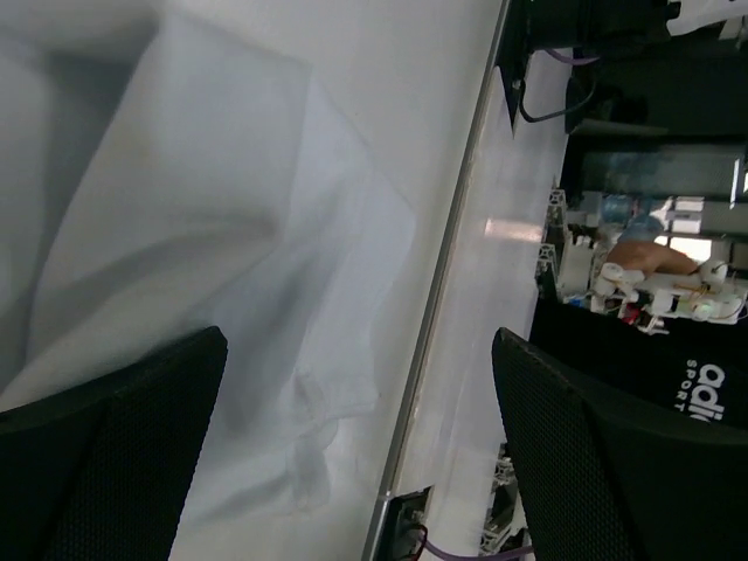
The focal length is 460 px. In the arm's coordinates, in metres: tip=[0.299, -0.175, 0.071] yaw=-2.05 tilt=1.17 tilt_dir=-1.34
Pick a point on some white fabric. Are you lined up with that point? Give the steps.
White fabric: at (235, 209)
Going straight down, the gripper lands at: (255, 315)
Offset right in the image ≈ -0.012 m
Offset up in the image ≈ 0.040 m
Image right, in the arm's axes = (cos(yaw), sin(yaw)) = (cos(-2.05), sin(-2.05)) = (-0.461, -0.887)
Image up, in the arm's axes = (-sin(yaw), cos(yaw)) = (0.887, -0.461)
Move = offset right * image right + offset up * image up = -0.012 * (-0.461, -0.887) + 0.040 * (0.887, -0.461) = (0.041, -0.008) m
Goal = tip + move = (0.299, -0.175) + (0.041, -0.008) = (0.340, -0.183) m
Length of the move = sqrt(0.041^2 + (-0.008)^2) = 0.042 m
Lined up (within 0.02 m)? 0.042 >= 0.02, so no
